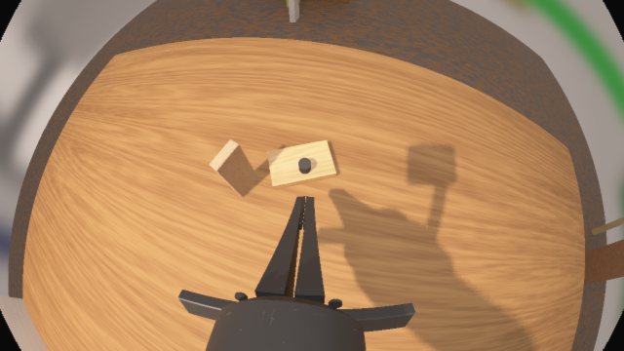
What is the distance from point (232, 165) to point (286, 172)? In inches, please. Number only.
2.7

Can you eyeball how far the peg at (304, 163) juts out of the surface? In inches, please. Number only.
0.5

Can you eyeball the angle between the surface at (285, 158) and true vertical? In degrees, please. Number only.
90

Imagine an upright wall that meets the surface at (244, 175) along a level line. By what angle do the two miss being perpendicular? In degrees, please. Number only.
90

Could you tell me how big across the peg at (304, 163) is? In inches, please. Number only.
0.5

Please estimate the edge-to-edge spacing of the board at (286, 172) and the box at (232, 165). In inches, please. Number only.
0.6

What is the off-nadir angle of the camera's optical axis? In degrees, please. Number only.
23

